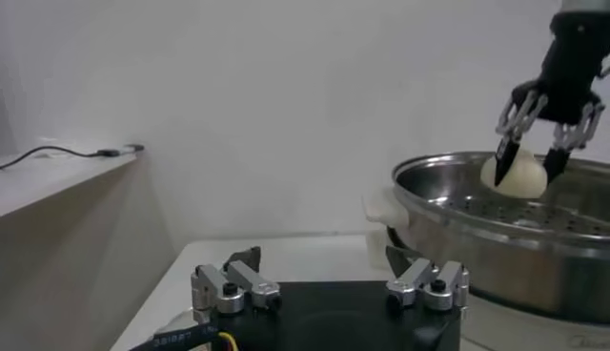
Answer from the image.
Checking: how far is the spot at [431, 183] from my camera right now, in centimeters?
48.1 cm.
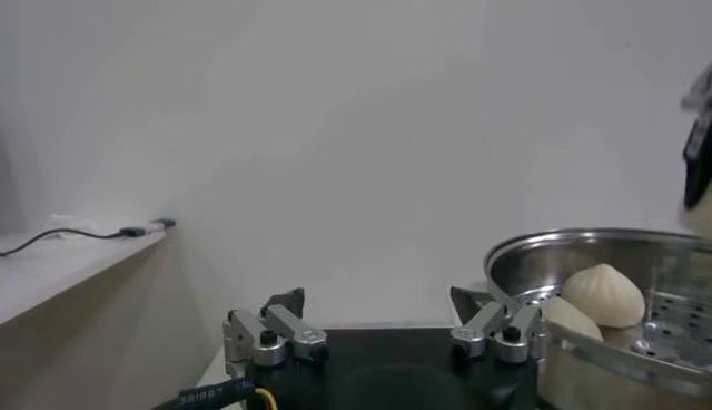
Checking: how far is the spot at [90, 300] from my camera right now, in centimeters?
68.1 cm.
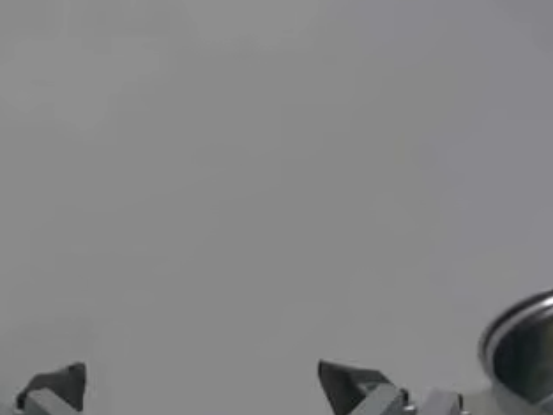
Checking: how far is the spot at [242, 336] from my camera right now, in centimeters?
62.4 cm.
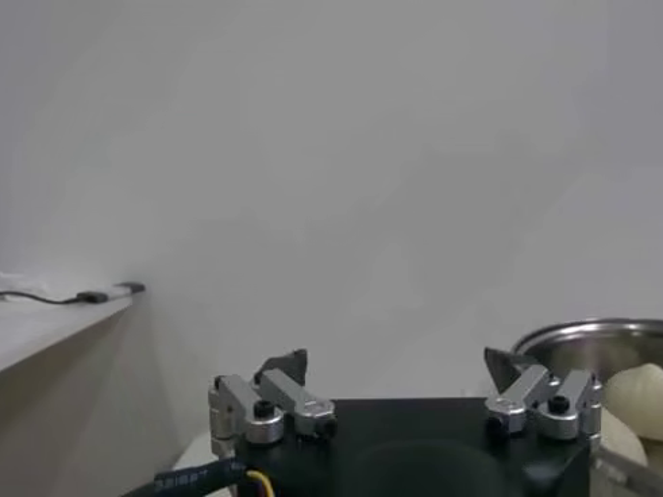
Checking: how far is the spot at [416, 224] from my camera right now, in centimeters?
61.7 cm.
